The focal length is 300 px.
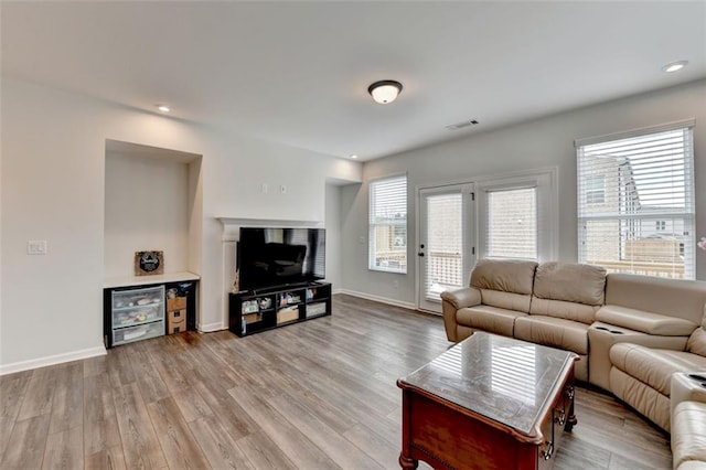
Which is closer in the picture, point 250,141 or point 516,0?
point 516,0

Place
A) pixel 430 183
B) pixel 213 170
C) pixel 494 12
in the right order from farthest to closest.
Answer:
pixel 430 183, pixel 213 170, pixel 494 12

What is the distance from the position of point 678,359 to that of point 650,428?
0.51m

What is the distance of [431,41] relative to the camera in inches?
87.8

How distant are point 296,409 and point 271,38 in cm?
272

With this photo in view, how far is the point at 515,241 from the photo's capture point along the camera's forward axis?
156 inches

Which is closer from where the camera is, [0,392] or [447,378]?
[447,378]

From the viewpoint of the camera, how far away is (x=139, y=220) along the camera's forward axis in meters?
4.03

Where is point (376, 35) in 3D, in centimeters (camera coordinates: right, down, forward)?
(17, -143, 217)

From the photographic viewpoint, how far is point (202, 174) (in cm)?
391

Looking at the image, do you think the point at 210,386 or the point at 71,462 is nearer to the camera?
the point at 71,462

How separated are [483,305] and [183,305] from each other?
377 cm

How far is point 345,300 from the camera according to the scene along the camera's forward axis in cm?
567

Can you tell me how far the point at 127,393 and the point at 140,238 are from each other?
2.28m

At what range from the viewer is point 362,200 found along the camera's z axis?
19.5ft

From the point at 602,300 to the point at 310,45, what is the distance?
352 cm

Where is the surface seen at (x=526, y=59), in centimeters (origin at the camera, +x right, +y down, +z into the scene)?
(141, -143, 246)

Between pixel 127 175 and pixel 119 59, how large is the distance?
1.96 meters

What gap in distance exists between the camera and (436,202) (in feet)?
15.8

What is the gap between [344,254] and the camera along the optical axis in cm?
627

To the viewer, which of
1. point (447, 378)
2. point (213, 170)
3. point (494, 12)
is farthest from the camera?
point (213, 170)

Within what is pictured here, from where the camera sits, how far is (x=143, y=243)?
13.3ft

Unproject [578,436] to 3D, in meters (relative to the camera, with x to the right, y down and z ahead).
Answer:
(1.44, 1.29, 1.93)
